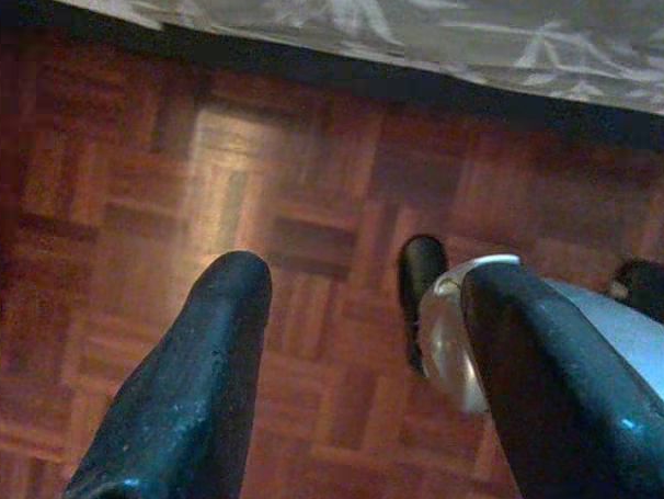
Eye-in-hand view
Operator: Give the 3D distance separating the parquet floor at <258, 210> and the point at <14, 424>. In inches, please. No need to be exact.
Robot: 21 in.
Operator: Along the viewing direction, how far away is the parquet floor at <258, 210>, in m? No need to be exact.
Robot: 0.67 m.
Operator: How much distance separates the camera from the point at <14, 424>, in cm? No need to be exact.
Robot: 71 cm.
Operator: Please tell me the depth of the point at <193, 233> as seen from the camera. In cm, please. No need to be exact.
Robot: 67 cm.
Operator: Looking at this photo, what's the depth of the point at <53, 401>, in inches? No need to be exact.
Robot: 28 in.
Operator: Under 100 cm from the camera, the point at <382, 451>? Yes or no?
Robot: Yes.
